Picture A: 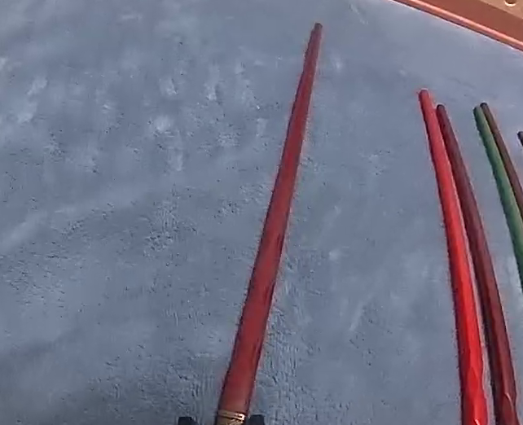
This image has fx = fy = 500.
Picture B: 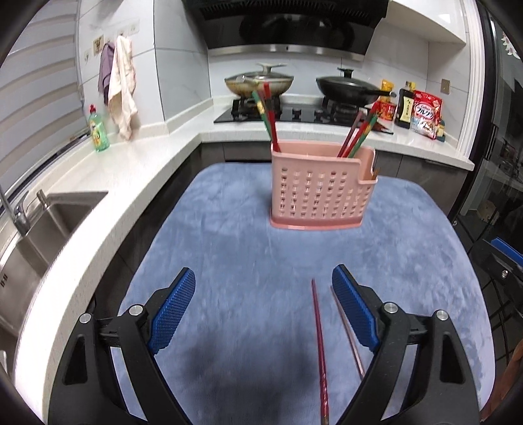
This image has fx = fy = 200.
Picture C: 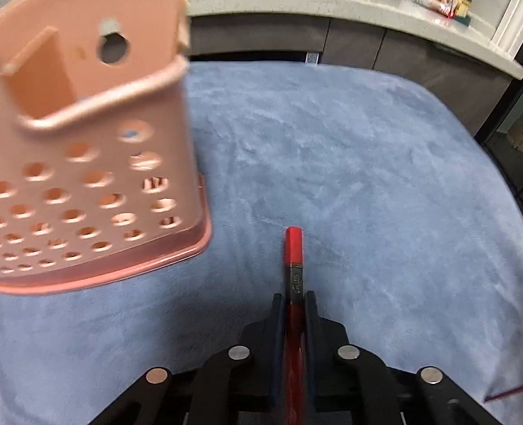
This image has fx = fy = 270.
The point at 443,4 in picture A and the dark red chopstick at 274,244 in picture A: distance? Estimated: 253mm.
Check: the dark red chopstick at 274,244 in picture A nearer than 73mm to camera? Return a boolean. False
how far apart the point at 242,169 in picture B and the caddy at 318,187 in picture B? Approximately 276mm.
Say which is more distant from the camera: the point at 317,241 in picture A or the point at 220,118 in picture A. It's the point at 220,118 in picture A.
